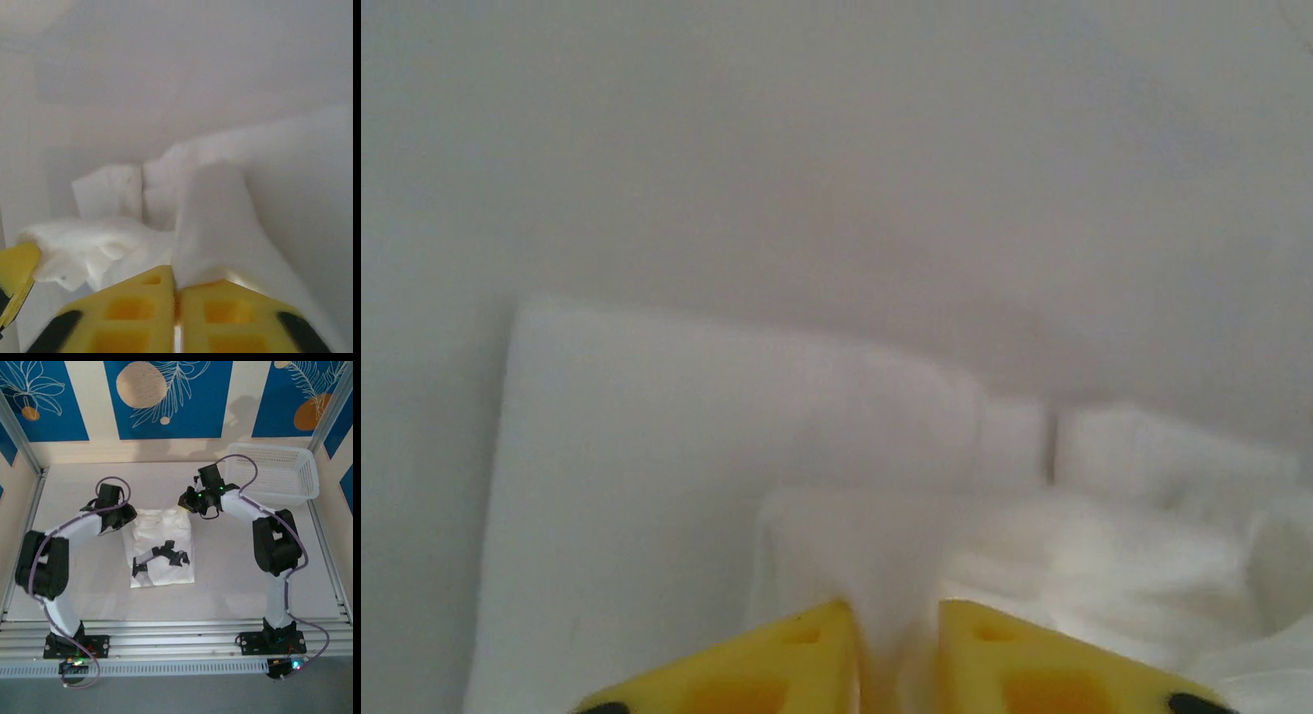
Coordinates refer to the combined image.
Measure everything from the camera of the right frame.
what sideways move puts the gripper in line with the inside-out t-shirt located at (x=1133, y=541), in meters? 0.067 m to the right
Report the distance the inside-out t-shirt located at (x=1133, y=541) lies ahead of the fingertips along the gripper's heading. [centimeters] 7.6 cm
